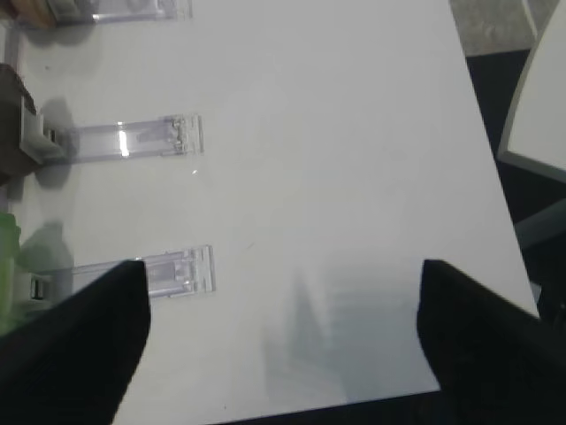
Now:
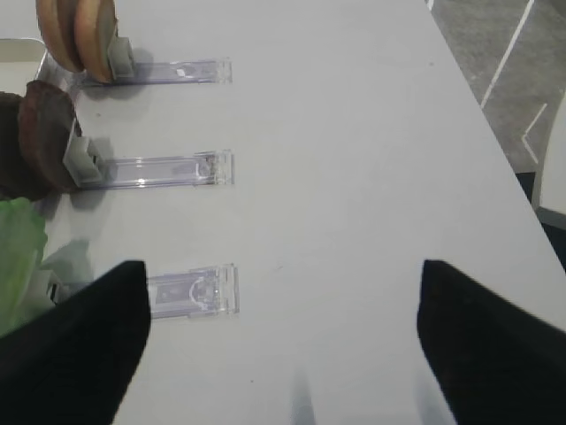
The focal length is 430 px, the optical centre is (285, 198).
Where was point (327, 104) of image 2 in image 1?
[299, 47]
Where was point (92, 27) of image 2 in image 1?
out of view
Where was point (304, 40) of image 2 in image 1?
out of view
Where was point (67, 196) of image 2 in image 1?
[31, 174]
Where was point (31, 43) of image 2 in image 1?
out of view
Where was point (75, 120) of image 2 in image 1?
[24, 97]
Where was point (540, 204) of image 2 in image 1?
[508, 149]
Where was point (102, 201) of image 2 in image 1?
[68, 177]
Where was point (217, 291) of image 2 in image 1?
[194, 271]
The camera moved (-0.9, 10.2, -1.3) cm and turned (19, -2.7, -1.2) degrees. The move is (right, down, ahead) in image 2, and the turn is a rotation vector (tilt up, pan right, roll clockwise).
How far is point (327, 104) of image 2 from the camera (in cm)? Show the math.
Same point in image 1: (299, 47)
Lens distortion: small
Without the rotation = (299, 47) rotated by (-19, 2.7, 1.2) degrees = (320, 196)
Shift in y = 196 - 104 = 92 px
Pixels from centre = 196 - 198 = -2 px
Depth = (focal length * move down - pixels from centre * move ahead) / shift = (430 * 10.2 - (-2) * (-1.3)) / 92 = (4386 - 2.6) / 92 = 4383.4 / 92 = 47.6 cm
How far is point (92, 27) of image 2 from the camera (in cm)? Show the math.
Same point in image 1: out of view, so can't triangulate
Estimated depth ~ 40.8 cm
